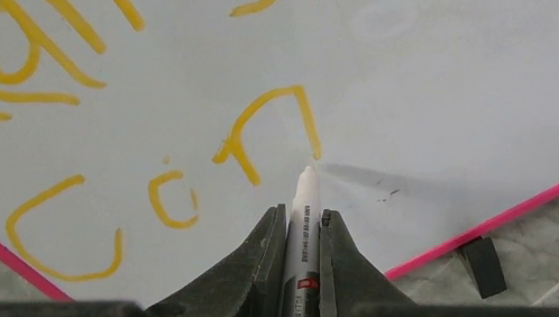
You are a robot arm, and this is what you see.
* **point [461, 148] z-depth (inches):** 7.8
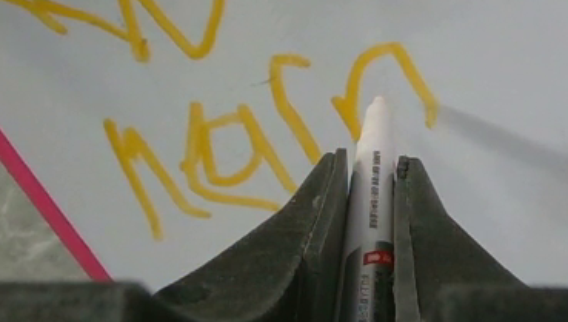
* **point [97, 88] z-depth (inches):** 8.5
